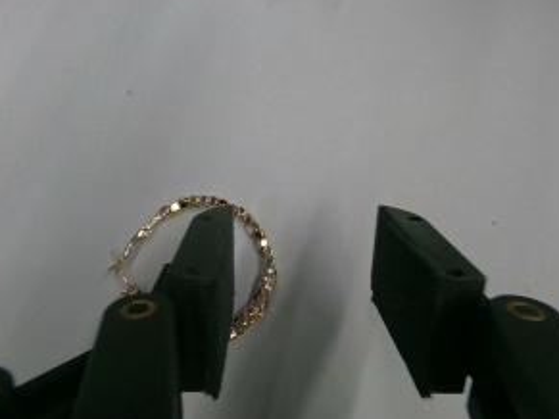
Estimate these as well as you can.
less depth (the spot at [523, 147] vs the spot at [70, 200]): The spot at [70, 200]
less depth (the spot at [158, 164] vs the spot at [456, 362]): The spot at [456, 362]
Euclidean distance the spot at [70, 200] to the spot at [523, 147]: 0.152 m
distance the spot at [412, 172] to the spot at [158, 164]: 0.083 m
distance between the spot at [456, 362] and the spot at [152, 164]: 0.100 m
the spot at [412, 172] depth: 0.140 m
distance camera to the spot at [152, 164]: 0.131 m
